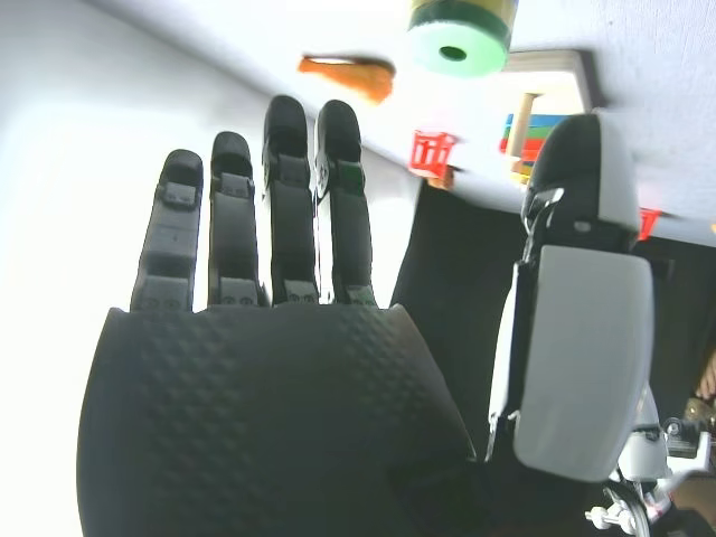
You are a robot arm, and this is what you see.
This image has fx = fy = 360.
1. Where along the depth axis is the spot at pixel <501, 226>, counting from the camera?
790 millimetres.
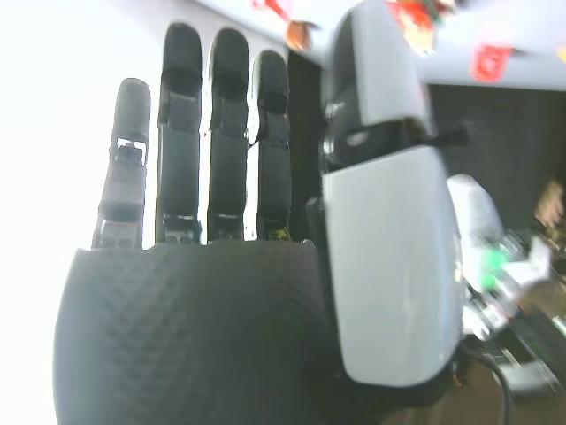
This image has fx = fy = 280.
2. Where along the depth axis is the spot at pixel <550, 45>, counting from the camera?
319 millimetres.
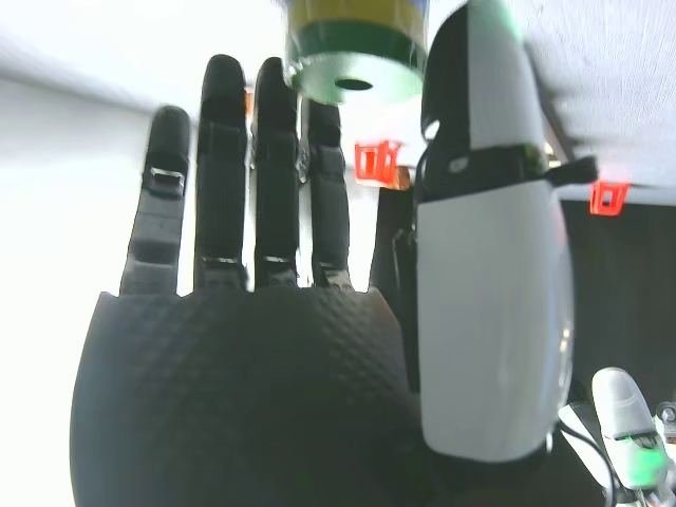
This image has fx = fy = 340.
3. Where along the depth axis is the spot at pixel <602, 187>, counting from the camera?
394 millimetres.
